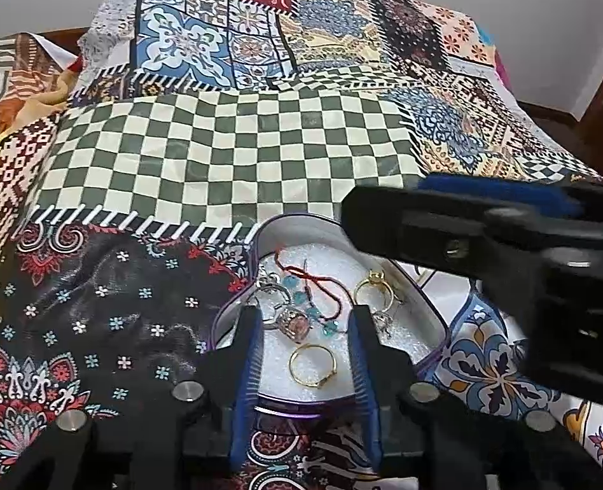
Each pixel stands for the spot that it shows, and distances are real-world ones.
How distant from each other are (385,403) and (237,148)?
7.84 inches

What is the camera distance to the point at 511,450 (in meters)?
0.06

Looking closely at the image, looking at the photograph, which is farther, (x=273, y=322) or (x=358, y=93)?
(x=358, y=93)

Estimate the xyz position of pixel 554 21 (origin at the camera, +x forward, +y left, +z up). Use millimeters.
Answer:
(1378, -1243, 1067)

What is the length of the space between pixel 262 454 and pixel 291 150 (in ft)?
0.58

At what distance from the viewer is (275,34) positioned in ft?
1.66

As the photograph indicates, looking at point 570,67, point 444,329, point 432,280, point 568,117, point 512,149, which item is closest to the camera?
point 444,329

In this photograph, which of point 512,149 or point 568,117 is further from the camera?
point 568,117

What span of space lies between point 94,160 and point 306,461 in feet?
0.64

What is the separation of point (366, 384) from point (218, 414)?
35 mm

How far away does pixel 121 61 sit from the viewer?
0.37 metres

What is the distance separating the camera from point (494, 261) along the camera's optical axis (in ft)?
0.23

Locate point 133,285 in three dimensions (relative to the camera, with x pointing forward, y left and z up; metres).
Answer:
(0.181, 0.083, -0.021)

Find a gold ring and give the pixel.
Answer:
(314, 365)

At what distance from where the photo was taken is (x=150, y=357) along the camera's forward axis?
163mm

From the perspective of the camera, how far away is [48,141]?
0.25 m

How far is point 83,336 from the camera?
0.16 metres

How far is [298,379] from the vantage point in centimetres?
14.6
